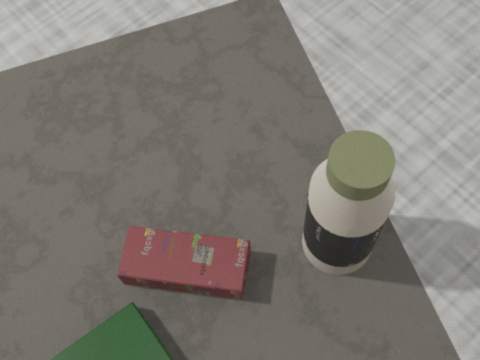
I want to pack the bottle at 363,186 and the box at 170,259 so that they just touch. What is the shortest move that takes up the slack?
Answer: 3.2 cm.
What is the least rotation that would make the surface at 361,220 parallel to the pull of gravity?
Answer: 22 degrees.
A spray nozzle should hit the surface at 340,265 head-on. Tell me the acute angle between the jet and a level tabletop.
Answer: 0 degrees.
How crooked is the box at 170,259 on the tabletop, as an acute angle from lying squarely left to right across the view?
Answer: 8 degrees.
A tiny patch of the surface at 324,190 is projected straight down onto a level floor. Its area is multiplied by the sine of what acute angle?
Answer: 21 degrees.
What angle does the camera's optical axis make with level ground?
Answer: 63 degrees.
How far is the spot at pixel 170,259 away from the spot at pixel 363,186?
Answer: 13.2 cm.
